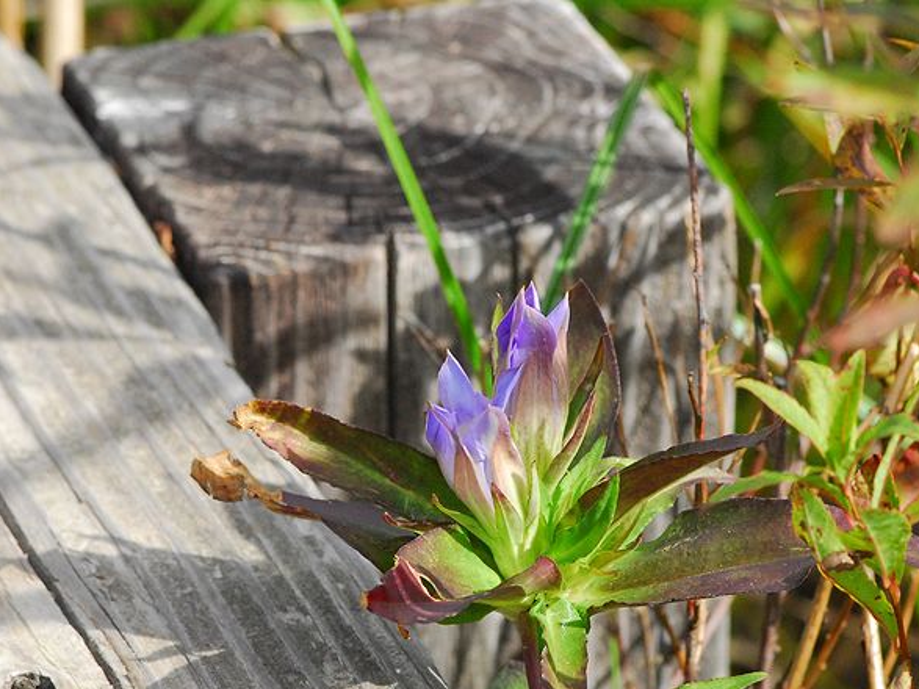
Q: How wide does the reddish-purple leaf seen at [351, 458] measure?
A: 0.013 m
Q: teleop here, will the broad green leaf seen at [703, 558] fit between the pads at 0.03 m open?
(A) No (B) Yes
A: (B) Yes
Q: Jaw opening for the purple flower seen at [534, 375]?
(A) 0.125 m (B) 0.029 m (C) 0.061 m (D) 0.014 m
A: (D) 0.014 m
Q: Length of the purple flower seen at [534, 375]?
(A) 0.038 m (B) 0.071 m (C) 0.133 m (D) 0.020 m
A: (A) 0.038 m
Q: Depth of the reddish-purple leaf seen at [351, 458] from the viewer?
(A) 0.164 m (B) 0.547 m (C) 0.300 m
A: (B) 0.547 m
